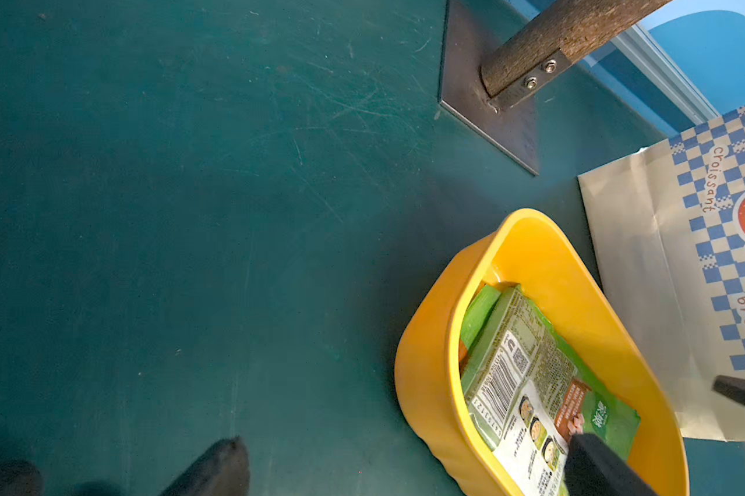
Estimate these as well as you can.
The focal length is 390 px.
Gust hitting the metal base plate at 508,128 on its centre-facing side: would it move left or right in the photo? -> right
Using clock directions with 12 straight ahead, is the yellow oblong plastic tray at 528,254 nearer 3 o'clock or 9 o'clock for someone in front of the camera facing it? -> 9 o'clock
